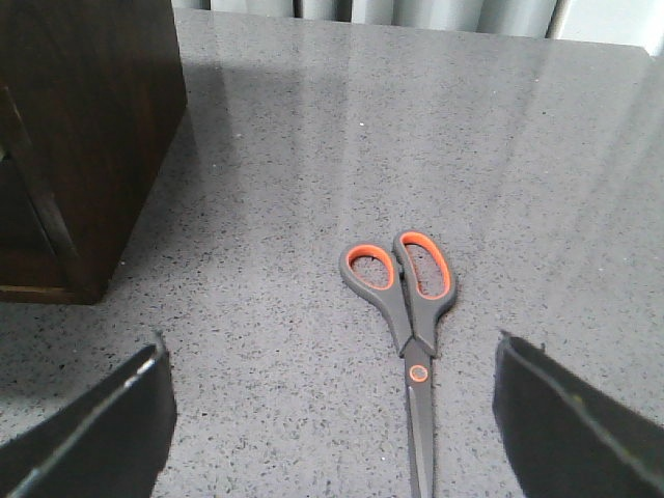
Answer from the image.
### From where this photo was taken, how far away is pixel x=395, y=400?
28.8 centimeters.

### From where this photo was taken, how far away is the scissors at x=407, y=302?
33.5 centimeters.

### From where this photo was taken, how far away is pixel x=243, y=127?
48.2 centimeters.

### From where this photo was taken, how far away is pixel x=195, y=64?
56.3 centimeters.

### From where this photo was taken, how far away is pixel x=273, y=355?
30.5 centimeters.

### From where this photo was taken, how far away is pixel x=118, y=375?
9.6 centimeters.

